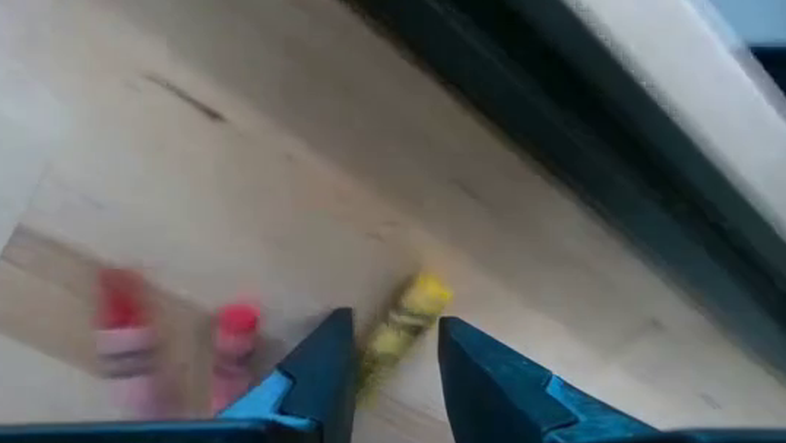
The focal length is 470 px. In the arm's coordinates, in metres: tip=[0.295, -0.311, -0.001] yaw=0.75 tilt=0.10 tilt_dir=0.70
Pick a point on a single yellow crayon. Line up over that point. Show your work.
Single yellow crayon: pixel (408, 313)
Where the gripper would land: (406, 328)
Offset right in the picture ≈ 0.000 m
Offset up in the picture ≈ 0.004 m
Picture right, in the arm's axes = (cos(yaw), sin(yaw)) = (cos(0.75), sin(0.75)) = (0.732, 0.682)
Picture up, in the arm's axes = (-sin(yaw), cos(yaw)) = (-0.682, 0.732)
Move = offset right × picture right + offset up × picture up = 0.000 × (0.732, 0.682) + 0.004 × (-0.682, 0.732) = (-0.003, 0.003) m
New position = tip + move = (0.295, -0.311) + (-0.003, 0.003) = (0.292, -0.308) m
Length of the move = √((-0.003)² + 0.003²) = 0.004 m
Lined up before the move (within 0.02 m)? 0.004 < 0.02, so yes
